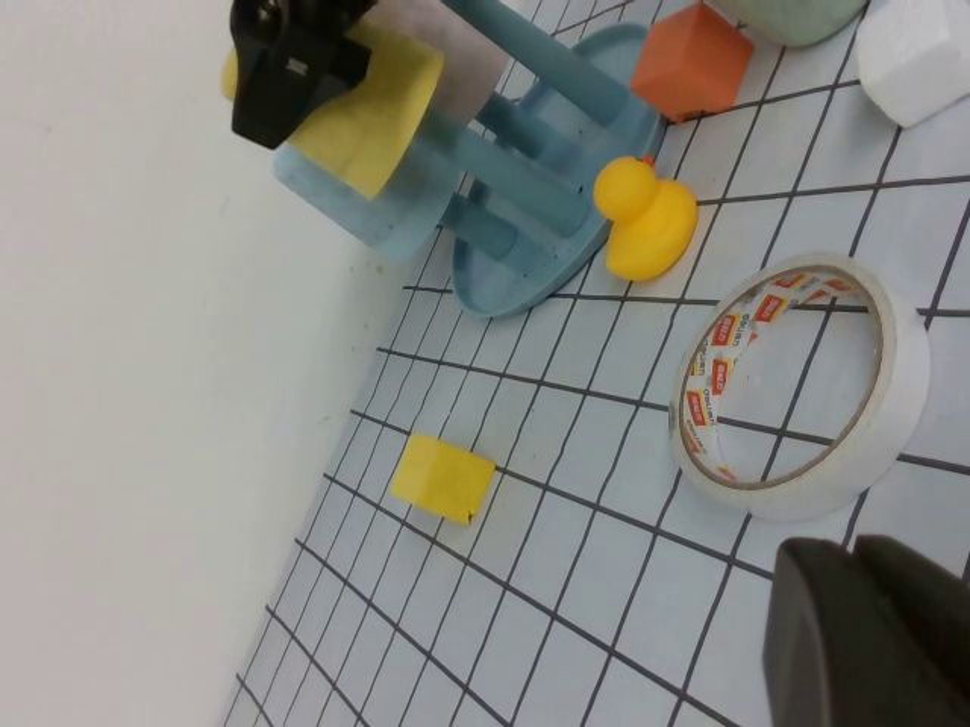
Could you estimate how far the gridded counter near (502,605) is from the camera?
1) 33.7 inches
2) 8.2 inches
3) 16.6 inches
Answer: 3) 16.6 inches
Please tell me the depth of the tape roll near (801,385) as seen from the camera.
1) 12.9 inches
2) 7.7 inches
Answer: 1) 12.9 inches
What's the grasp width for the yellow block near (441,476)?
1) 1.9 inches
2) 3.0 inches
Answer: 1) 1.9 inches
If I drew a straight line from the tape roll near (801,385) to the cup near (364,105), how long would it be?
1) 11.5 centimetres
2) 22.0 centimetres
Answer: 2) 22.0 centimetres
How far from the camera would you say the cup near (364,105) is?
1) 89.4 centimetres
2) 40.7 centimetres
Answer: 2) 40.7 centimetres
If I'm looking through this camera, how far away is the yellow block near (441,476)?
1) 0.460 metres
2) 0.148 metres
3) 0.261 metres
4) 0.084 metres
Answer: 1) 0.460 metres
